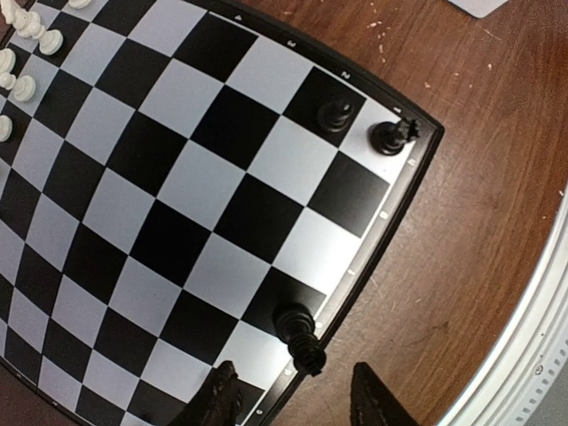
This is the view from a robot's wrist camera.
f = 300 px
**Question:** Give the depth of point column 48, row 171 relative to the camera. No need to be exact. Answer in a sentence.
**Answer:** It's about 5 in away.

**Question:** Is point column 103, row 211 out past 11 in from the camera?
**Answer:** no

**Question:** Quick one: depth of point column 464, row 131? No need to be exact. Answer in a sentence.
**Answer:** The camera is 6 in from point column 464, row 131.

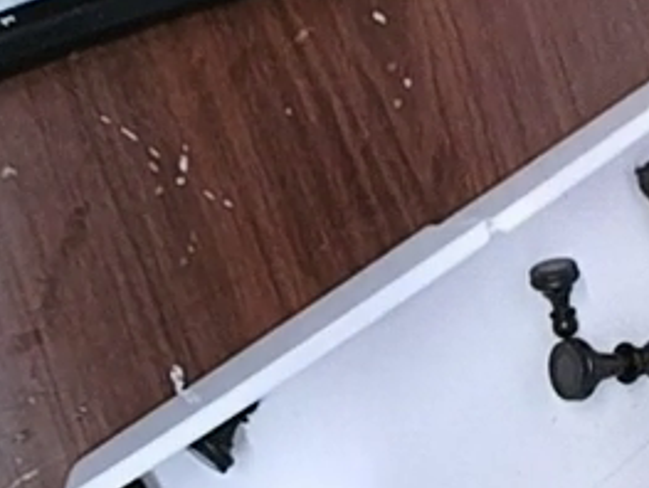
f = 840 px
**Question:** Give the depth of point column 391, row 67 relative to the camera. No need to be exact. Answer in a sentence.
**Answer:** It's about 10 in away.

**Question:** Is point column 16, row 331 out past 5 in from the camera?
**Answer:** yes

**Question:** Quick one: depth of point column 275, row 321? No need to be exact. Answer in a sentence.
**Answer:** The camera is 9 in from point column 275, row 321.

